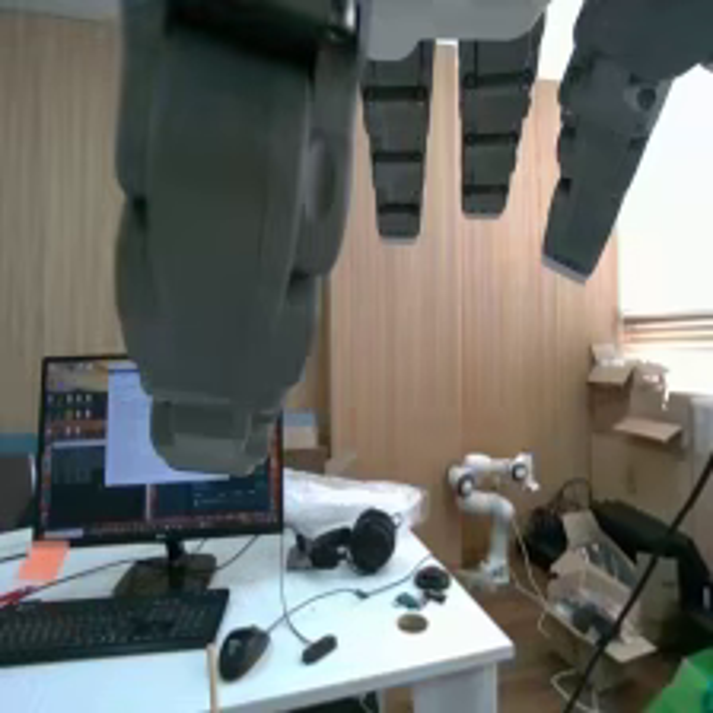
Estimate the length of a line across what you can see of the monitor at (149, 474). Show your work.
Physical span: about 53.0 cm
Endpoints: (41, 471), (282, 479)
Span in the image = sqrt((282 - 41)^2 + (479 - 471)^2) = 241 px
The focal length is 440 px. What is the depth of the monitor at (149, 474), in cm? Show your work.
Depth = focal length * physical span / span in the image = 440 * 53.0 / 241 = 96.8 cm
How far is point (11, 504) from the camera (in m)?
1.984
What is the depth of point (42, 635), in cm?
78.7
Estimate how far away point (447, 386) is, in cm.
275.9
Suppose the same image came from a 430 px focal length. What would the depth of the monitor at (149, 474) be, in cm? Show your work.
Depth = focal length * physical span / span in the image = 430 * 53.0 / 241 = 94.6 cm
